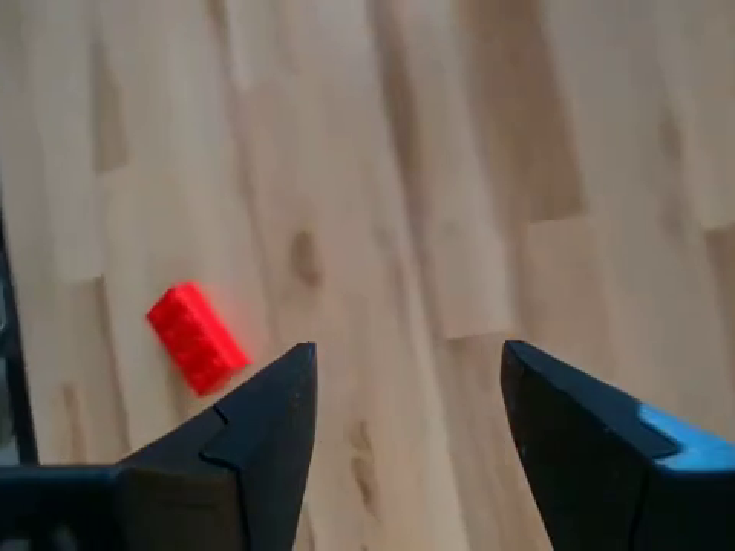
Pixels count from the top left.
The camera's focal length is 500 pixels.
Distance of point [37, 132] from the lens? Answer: 0.371 m
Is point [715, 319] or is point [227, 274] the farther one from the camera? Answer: point [227, 274]
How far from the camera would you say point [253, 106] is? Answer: 0.302 m
